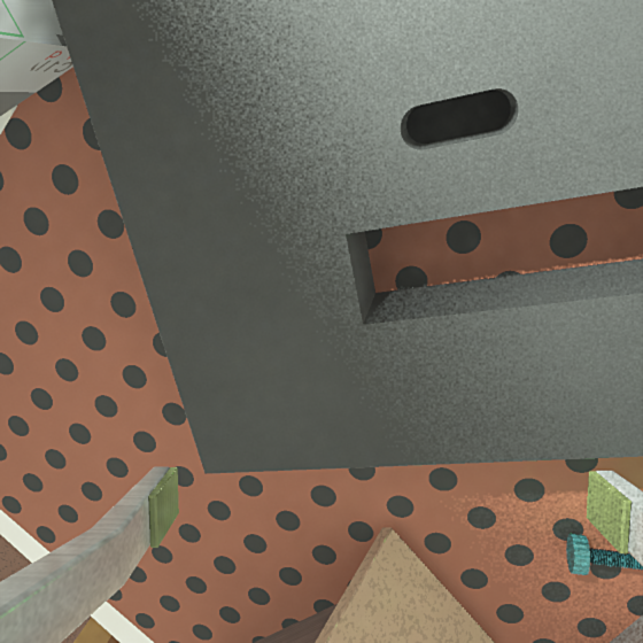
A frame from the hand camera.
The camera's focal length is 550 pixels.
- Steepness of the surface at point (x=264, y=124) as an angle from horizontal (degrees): 0
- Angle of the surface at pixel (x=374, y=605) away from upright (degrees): 29
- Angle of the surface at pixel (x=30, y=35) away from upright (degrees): 0
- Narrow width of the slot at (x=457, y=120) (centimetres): 1.1
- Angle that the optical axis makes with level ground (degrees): 65
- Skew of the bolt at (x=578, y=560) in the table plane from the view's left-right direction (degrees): 2
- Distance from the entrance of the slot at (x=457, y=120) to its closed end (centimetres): 2.1
